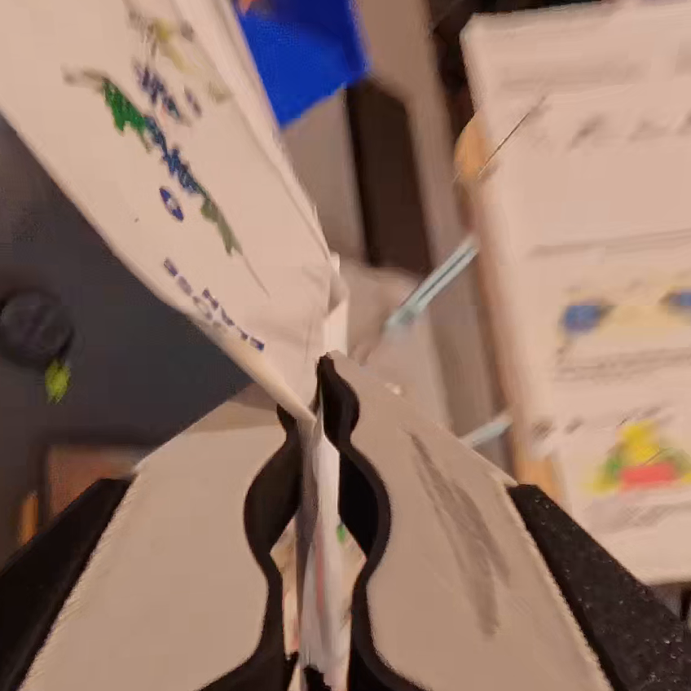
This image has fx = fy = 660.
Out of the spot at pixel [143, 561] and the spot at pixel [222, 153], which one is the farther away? spot at pixel [222, 153]
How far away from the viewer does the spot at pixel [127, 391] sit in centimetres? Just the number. 41.8
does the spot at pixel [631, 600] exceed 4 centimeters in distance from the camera yes
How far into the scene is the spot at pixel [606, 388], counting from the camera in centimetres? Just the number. 43.5
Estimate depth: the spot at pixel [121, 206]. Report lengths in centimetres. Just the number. 11.9
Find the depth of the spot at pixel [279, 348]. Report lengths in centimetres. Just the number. 12.4
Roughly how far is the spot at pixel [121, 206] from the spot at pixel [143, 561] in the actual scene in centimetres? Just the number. 6.6
